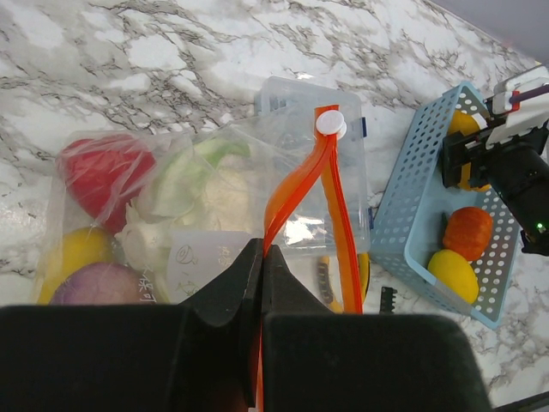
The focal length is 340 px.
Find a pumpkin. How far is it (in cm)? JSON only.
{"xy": [467, 235], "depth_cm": 48.4}
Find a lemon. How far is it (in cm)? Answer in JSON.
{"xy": [449, 266], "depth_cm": 47.5}
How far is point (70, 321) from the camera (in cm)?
3.2
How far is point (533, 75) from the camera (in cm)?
31.9
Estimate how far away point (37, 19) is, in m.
0.305
